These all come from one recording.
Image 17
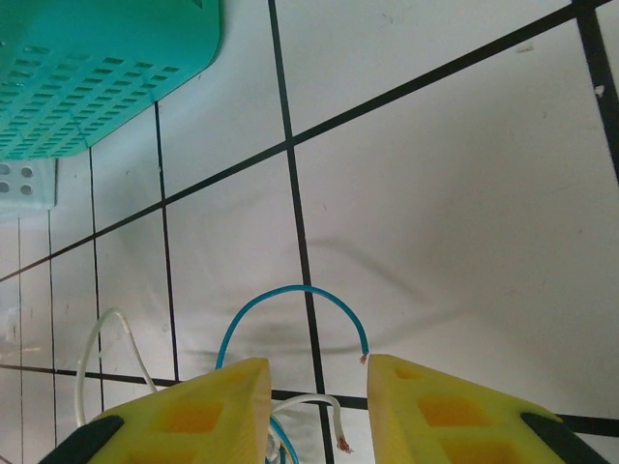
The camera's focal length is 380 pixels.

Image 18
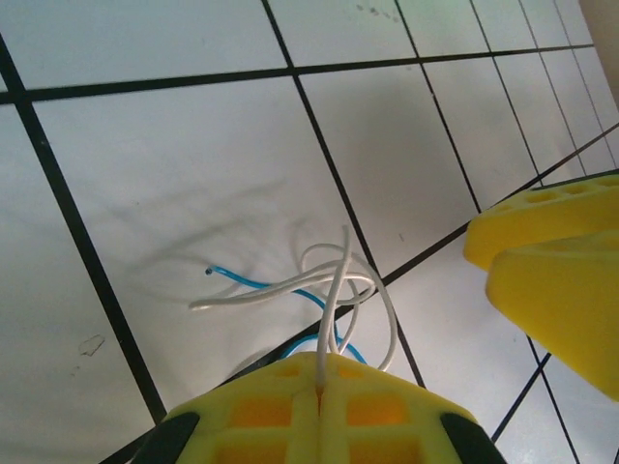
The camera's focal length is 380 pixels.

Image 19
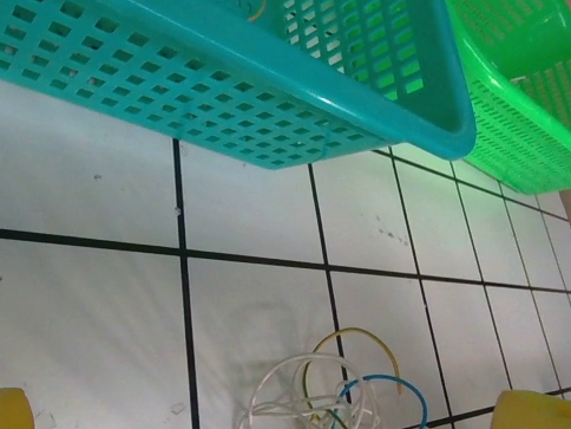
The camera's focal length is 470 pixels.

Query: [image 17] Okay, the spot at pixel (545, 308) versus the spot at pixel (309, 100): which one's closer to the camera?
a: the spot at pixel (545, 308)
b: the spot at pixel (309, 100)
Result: a
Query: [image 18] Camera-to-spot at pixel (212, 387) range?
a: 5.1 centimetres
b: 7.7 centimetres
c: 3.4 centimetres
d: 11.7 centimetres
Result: d
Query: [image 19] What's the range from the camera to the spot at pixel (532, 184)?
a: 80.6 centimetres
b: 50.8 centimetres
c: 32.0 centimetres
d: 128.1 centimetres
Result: b
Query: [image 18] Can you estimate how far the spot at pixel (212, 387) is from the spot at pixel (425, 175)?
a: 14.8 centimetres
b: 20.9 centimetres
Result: a
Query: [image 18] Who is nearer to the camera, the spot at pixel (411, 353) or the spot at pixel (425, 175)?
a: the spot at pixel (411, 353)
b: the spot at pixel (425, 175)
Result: a
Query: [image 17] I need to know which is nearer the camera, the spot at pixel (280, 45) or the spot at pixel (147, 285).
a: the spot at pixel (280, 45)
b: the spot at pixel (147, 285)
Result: a
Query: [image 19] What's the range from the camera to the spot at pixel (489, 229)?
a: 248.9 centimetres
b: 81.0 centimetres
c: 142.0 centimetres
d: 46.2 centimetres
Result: d
